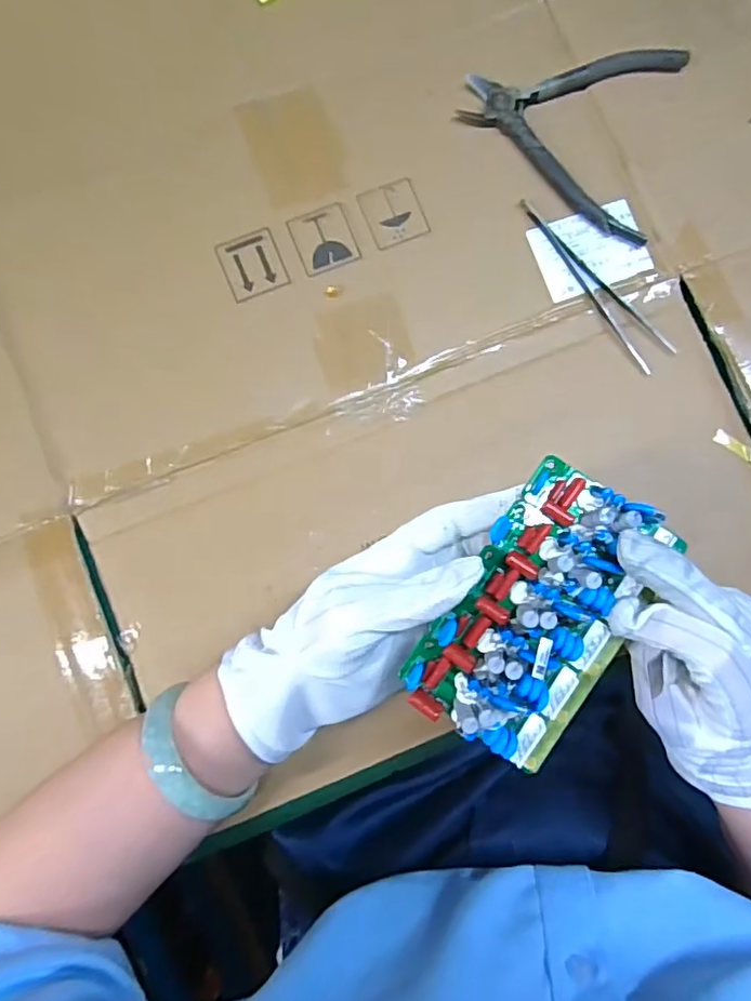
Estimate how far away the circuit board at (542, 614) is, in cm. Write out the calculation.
Edge pixels: (618, 492), (458, 733)
Physical span parallel to the image plane: about 13.1 cm
Apparent span = sqrt((618 - 458)^2 + (733 - 492)^2) = 289 px
Focal length: about 600 px
Distance from the camera = focal length * physical span / apparent span = 600 * 13.1 / 289 = 27.2 cm
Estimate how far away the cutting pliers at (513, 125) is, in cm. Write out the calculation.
Edge pixels: (467, 76), (646, 243)
Physical span parallel to the image plane: about 15.7 cm
Apparent span = sqrt((646 - 467)^2 + (243 - 76)^2) = 245 px
Distance from the camera = focal length * physical span / apparent span = 600 * 15.7 / 245 = 38.4 cm
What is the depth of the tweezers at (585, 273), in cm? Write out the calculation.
Edge pixels: (520, 201), (673, 354)
Physical span parallel to the image plane: about 13.7 cm
Apparent span = sqrt((673 - 520)^2 + (354 - 201)^2) = 216 px
Distance from the camera = focal length * physical span / apparent span = 600 * 13.7 / 216 = 38.1 cm
